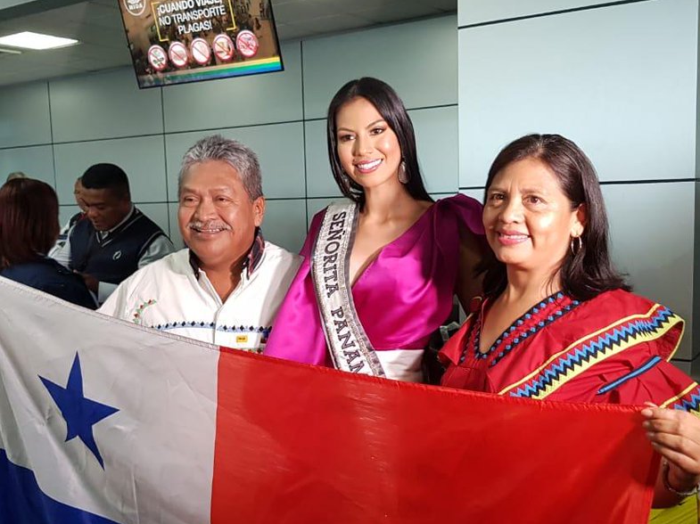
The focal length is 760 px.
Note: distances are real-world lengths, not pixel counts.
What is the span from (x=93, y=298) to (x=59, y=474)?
4.03 ft

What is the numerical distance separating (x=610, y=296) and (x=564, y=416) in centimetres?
31

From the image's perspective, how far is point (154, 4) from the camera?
4.40 metres

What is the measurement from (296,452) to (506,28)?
221cm

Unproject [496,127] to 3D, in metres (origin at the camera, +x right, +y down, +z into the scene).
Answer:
(0.59, -0.54, 3.16)

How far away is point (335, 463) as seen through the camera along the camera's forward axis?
1.43 metres

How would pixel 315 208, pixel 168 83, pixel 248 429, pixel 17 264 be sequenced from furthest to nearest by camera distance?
pixel 315 208 > pixel 168 83 > pixel 17 264 > pixel 248 429

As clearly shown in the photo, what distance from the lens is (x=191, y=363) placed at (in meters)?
1.66

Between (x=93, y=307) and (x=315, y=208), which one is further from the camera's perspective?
(x=315, y=208)

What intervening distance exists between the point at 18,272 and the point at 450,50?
187 inches

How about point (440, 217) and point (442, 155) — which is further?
point (442, 155)

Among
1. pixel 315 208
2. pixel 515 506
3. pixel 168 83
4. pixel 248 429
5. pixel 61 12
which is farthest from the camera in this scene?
pixel 315 208

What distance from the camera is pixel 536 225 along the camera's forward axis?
1.47 meters

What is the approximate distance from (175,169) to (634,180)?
603 centimetres

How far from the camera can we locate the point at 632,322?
1381 millimetres

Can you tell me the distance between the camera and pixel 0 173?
31.3 feet

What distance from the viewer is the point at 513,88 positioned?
3111 millimetres

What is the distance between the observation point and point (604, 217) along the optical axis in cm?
149

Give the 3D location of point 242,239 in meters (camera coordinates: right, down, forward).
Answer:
(-0.29, -0.06, 2.04)

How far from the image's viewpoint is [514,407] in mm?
1269

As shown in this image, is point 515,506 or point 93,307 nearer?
point 515,506

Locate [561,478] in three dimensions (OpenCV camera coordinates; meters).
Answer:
(0.34, 0.35, 1.22)

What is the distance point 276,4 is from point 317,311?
4517 millimetres
